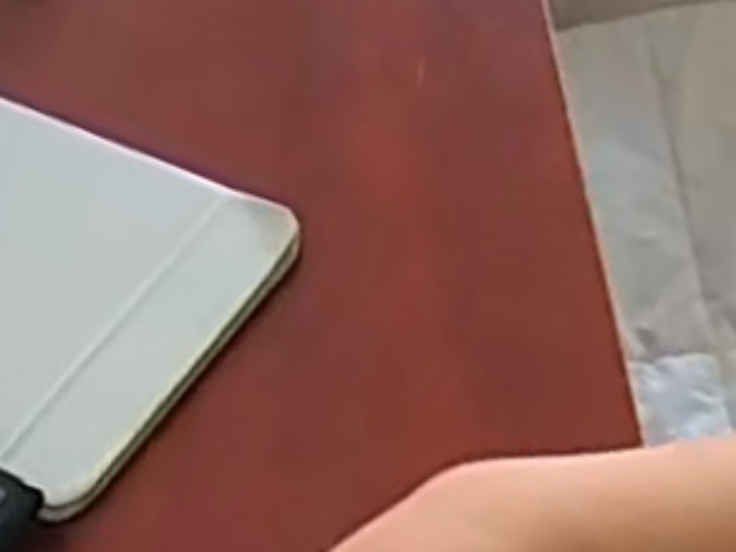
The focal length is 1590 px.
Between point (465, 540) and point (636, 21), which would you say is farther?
point (636, 21)

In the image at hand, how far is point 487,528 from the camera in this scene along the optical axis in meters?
0.27

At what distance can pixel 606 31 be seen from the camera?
47.82 inches

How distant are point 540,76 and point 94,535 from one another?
32.3 centimetres

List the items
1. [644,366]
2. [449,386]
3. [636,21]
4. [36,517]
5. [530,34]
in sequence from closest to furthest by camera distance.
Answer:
[36,517]
[449,386]
[530,34]
[644,366]
[636,21]

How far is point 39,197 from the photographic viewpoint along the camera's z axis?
780 millimetres

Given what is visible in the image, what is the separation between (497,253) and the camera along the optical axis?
74.2cm

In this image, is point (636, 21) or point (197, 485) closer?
point (197, 485)

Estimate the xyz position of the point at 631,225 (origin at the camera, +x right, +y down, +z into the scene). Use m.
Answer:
(0.178, -0.034, 1.079)

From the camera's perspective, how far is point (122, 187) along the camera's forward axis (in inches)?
30.23

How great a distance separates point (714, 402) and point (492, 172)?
0.976 feet

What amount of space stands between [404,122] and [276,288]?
0.376 feet

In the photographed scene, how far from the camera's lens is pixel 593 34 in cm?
121.4

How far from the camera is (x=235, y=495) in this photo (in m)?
0.67

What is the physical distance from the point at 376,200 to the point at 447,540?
1.584 ft

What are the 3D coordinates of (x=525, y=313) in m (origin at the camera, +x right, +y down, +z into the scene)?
(0.072, 0.017, 0.728)

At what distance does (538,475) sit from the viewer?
29.1 centimetres

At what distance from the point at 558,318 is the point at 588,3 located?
60.1 centimetres

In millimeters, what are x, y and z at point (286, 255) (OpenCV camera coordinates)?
(-37, -9, 714)

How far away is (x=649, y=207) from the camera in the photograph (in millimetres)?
1084

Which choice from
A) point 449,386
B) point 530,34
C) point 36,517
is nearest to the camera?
point 36,517

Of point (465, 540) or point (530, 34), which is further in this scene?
point (530, 34)

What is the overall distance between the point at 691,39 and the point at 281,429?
24.64 inches
